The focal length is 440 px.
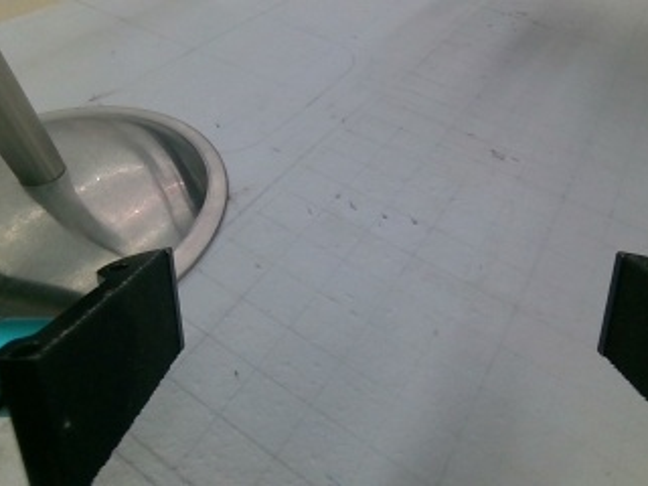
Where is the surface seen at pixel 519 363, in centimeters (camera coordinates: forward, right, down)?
(16.4, 7.5, 4.6)

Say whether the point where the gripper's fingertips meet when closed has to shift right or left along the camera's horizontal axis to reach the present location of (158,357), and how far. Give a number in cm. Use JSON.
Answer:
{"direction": "left", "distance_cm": 4.7}

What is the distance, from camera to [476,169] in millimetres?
238

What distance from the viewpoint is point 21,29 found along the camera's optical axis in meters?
0.315

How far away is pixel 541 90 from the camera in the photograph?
0.977ft

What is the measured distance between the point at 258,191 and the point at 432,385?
0.401ft

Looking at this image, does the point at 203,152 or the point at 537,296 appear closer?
the point at 537,296

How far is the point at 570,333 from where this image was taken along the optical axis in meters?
0.173

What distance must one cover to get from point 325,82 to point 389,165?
0.090 meters

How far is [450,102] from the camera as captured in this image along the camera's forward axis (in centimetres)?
28.2

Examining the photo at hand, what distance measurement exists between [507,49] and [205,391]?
1.088 ft

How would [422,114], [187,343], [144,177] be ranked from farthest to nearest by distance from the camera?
[422,114] → [144,177] → [187,343]

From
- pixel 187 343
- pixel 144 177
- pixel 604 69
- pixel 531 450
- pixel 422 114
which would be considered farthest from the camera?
pixel 604 69

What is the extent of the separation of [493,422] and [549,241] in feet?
0.319

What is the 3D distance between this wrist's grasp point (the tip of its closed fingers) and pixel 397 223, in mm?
99

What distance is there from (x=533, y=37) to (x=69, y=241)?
368 mm

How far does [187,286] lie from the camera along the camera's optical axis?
181 millimetres

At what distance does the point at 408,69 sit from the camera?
1.006ft

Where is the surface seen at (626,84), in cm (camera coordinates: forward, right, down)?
(30.9, 22.2, -11.7)

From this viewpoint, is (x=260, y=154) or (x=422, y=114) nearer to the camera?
(x=260, y=154)

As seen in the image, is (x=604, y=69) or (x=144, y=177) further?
(x=604, y=69)

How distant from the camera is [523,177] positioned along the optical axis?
9.28 inches

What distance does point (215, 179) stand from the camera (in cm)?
22.0

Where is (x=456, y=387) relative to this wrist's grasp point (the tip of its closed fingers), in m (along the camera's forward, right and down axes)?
(0.044, 0.033, 0.045)

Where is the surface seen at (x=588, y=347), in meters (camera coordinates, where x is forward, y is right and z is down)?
(0.169, 0.105, 0.042)

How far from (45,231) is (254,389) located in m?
0.116

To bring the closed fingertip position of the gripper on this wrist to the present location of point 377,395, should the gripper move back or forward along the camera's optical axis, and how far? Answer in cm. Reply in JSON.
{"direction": "forward", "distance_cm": 4.1}
